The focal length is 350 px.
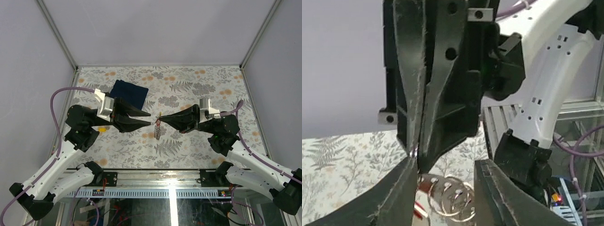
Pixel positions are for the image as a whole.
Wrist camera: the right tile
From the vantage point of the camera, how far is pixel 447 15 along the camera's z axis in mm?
234

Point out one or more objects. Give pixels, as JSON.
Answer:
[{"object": "keyring", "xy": [454, 196]}]

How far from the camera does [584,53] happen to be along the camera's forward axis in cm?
54.1

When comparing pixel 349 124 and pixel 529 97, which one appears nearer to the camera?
pixel 529 97

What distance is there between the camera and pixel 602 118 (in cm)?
83.8

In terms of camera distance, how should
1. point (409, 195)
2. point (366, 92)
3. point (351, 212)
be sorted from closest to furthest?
point (351, 212), point (409, 195), point (366, 92)

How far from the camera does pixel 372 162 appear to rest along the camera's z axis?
784 millimetres

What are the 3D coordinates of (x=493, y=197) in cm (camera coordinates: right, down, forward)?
(1.1, 2.4, 9.9)

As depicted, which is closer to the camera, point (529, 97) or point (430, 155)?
point (430, 155)

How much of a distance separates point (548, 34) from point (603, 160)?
0.38m

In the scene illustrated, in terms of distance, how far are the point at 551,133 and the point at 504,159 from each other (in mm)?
86

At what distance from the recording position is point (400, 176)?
116mm

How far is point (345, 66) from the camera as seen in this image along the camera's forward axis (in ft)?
2.74

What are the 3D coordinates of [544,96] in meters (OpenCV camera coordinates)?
(0.142, -0.026, 0.548)

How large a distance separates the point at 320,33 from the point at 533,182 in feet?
1.85

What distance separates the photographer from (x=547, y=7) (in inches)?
17.12

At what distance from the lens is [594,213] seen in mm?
613

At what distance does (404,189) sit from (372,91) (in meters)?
0.79
